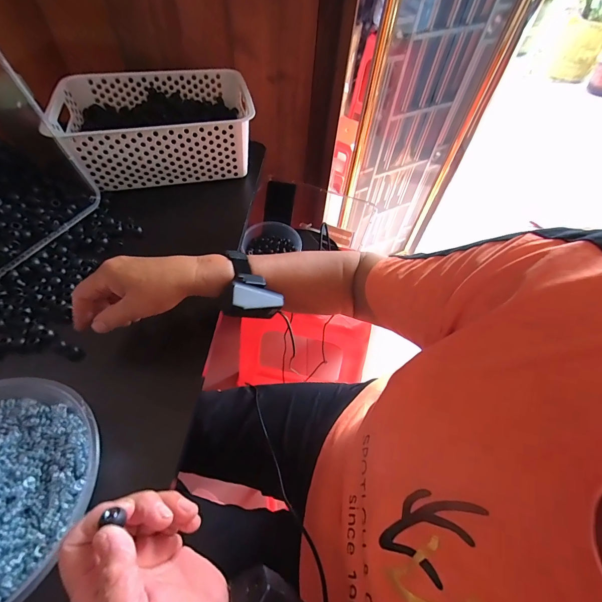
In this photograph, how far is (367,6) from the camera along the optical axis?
495 millimetres

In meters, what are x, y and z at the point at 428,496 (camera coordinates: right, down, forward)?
(0.084, 0.129, 0.224)

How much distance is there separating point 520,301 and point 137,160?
0.533 metres

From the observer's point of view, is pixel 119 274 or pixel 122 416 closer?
pixel 119 274

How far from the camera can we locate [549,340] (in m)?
0.192

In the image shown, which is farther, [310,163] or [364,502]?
[310,163]

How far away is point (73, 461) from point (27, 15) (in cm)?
93.0

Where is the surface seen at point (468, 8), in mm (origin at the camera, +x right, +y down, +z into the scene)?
(339, -594, 627)

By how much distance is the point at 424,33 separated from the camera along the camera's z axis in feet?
1.956

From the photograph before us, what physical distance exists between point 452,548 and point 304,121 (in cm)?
79.2

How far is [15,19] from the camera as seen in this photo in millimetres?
651

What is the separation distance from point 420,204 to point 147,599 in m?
1.145

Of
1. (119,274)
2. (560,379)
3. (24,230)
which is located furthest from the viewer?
(24,230)

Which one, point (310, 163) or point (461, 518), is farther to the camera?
point (310, 163)

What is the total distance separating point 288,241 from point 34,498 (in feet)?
2.117

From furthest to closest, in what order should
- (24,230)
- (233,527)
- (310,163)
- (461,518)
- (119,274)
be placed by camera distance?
(310,163) > (233,527) > (24,230) > (119,274) > (461,518)

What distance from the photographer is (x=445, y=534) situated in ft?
0.692

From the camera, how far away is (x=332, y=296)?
396 mm

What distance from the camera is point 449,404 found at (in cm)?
23.5

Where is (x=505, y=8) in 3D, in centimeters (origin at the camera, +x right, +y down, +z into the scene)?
(41.6, -59.7, 63.1)

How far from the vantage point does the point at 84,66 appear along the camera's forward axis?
736 mm

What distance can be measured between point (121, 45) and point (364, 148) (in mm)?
534

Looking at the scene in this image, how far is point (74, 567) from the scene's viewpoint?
0.660 ft
